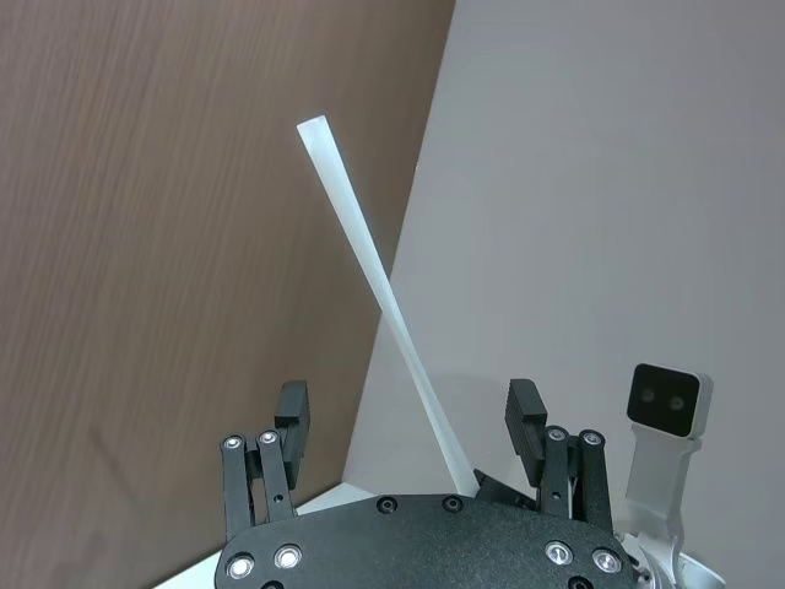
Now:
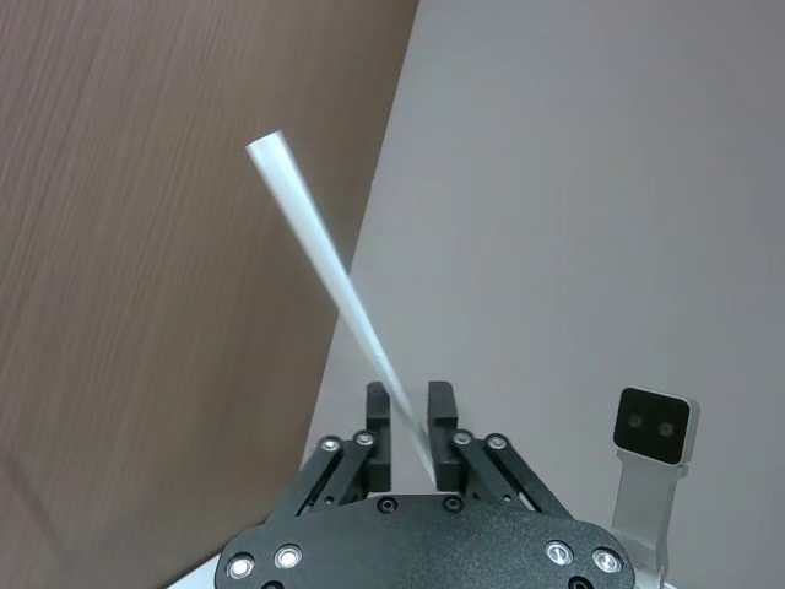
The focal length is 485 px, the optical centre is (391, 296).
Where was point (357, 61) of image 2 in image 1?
[394, 63]
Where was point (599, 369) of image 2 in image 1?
[641, 358]
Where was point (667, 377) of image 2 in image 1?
[714, 366]
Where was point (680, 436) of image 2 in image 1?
[690, 409]
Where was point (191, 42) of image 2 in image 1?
[236, 58]
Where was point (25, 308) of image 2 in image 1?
[101, 295]
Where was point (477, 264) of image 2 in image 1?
[516, 255]
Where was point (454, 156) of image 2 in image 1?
[492, 150]
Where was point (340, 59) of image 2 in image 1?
[377, 62]
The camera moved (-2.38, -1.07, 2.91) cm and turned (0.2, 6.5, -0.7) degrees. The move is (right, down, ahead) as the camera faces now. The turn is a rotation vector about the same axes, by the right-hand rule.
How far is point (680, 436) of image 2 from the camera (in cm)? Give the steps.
Match in image 1: (690, 409)
Lens distortion: small
Without the rotation = (690, 409) rotated by (-0.2, -6.5, 0.7) degrees = (618, 407)
Disparity in x = 618 - 680 = -62 px
Pixels from centre = 618 - 391 = 227 px
Depth = (focal length · move right - pixels from centre · move ahead) / disparity = (485 · (-2.38) - 227 · 2.91) / (-62) = (-1154.3 - 660.57) / (-62) = -1814.87 / (-62) = 29.3 cm
